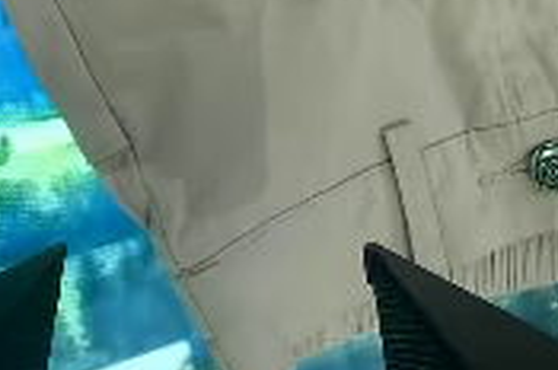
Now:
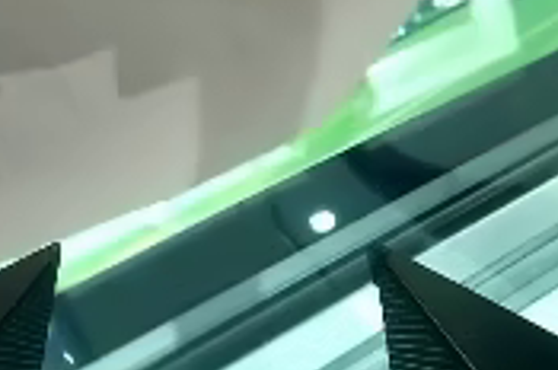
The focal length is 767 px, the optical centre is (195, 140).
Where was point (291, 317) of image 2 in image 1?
out of view
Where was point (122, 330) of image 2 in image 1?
out of view
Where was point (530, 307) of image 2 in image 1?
out of view
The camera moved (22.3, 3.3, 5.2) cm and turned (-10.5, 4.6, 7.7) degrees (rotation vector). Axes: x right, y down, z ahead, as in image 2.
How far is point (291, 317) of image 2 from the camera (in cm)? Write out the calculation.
Same point in image 1: out of view, so can't triangulate
Depth by eye ≈ 32.4 cm
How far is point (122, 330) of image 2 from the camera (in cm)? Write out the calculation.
Same point in image 1: out of view, so can't triangulate
Depth by eye ≈ 29.5 cm
